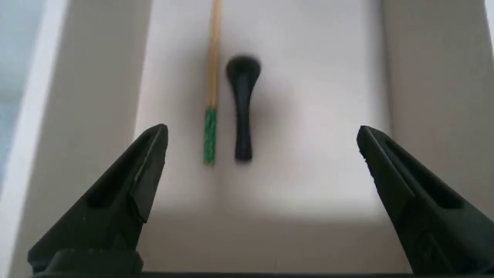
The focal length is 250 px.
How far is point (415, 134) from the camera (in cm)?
27.1
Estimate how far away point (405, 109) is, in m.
0.291
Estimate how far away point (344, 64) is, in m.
0.334
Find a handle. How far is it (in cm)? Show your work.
Position in the image: (242, 66)
Edges: (243, 56), (243, 161)
Apparent span = 161 - 56 = 105 px
Physical span ≈ 13.5 cm
Distance from the camera = focal length × physical span / apparent span = 250 × 13.5 / 105 = 32.1 cm
